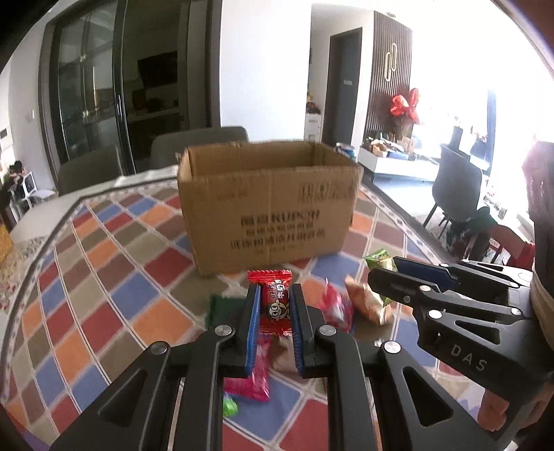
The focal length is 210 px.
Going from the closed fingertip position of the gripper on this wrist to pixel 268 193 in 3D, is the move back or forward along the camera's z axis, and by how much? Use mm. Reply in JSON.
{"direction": "forward", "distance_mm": 103}

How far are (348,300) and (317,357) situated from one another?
0.202m

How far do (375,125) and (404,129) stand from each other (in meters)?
0.430

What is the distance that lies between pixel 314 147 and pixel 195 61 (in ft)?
4.639

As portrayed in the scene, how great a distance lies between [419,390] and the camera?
0.042 meters

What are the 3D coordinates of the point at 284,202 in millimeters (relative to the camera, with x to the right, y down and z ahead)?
(12, -39, 247)

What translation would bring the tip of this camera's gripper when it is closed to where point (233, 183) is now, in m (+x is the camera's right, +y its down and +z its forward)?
(-0.042, -0.090, 0.084)

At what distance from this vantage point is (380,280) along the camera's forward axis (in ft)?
0.437

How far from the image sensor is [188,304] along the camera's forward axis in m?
0.259

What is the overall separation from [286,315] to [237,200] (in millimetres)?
150

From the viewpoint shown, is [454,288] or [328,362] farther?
[454,288]

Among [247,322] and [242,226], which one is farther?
[242,226]

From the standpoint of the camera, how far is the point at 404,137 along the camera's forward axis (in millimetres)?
2180

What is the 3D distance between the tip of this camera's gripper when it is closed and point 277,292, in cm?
1.3

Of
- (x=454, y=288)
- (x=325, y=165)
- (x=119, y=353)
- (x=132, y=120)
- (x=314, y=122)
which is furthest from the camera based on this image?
(x=314, y=122)

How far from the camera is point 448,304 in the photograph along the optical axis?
0.085 meters

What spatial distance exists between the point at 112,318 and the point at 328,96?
3.788 metres

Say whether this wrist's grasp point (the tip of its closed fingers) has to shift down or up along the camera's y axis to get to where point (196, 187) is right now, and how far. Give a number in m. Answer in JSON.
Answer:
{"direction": "up", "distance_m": 0.085}

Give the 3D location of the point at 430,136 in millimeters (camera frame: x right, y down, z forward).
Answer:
(2358, -1504, 2321)

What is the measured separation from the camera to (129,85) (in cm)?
214.1

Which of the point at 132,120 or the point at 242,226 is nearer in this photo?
the point at 242,226

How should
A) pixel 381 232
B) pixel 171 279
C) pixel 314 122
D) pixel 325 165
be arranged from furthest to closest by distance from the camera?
pixel 314 122, pixel 381 232, pixel 325 165, pixel 171 279

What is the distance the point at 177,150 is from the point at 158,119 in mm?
2719

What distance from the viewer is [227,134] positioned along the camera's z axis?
2.294 feet

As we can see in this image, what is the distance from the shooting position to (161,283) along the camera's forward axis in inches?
11.11

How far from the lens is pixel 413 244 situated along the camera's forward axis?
1.224ft

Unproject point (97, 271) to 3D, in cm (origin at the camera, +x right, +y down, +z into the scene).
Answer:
(-32.0, 6.4, 28.3)
